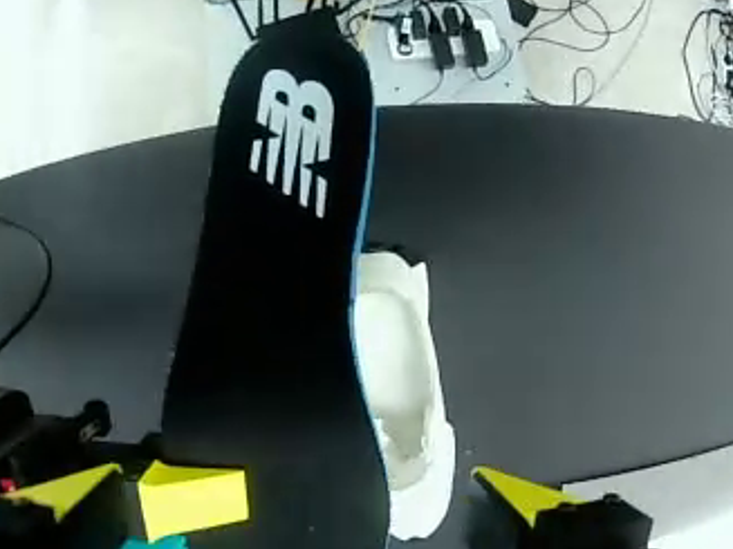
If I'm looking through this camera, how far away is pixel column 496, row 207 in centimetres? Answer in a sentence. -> Pixel column 496, row 207 lies at roughly 45.0 cm from the camera.
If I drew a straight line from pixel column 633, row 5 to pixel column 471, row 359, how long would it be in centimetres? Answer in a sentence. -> The vector from pixel column 633, row 5 to pixel column 471, row 359 has a length of 140.2 cm.
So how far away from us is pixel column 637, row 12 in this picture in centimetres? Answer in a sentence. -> The distance between the lens and pixel column 637, row 12 is 115.1 cm.
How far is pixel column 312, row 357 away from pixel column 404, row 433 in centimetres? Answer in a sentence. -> Between pixel column 312, row 357 and pixel column 404, row 433, the distance is 24.7 cm.
